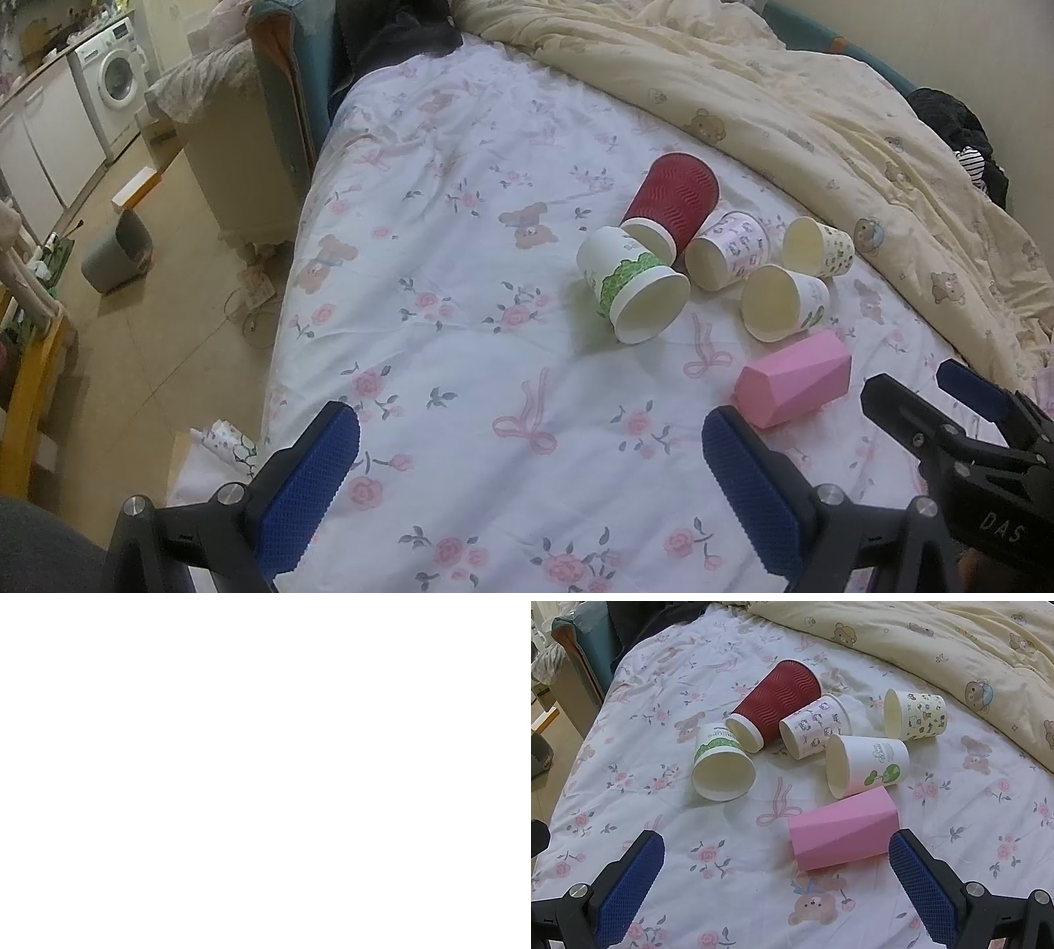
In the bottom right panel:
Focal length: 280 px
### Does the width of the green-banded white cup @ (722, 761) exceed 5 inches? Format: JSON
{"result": false}

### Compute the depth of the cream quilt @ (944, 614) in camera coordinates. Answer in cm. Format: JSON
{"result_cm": 47.7}

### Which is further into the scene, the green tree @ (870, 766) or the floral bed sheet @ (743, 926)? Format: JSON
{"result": "green tree"}

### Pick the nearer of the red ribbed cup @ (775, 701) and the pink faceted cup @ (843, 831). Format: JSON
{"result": "pink faceted cup"}

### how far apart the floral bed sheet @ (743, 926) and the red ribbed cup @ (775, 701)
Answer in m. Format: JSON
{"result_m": 0.269}

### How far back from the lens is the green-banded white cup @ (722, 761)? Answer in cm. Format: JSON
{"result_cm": 29.1}

